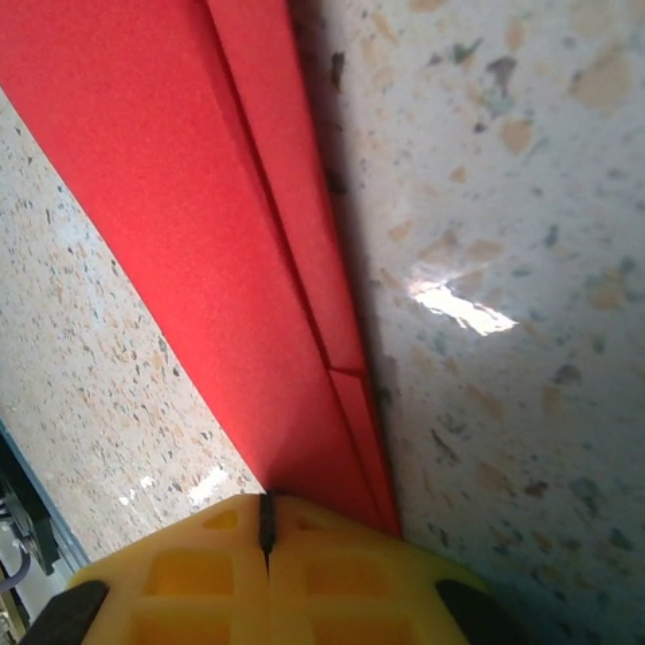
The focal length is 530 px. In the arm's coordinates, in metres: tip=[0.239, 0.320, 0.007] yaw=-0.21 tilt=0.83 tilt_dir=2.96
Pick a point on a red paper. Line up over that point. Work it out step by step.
Red paper: pixel (164, 106)
Spot straight below the gripper: (284, 514)
Gap right in the image ≈ -0.013 m
Gap up in the image ≈ 0.068 m
Image right, in the arm's axes = (cos(yaw), sin(yaw)) = (cos(-0.21), sin(-0.21)) = (0.978, -0.208)
Image up, in the arm's axes = (-sin(yaw), cos(yaw)) = (0.208, 0.978)
Move = gap right · image right + gap up · image up = -0.013 · (0.978, -0.208) + 0.068 · (0.208, 0.978) = (0.001, 0.069) m
New position = tip + move = (0.239, 0.320) + (0.001, 0.069) = (0.240, 0.389) m
Length of the move = √(0.001² + 0.069²) = 0.069 m
Already lined up (within 0.02 m)? 0.069 ≥ 0.02, so no
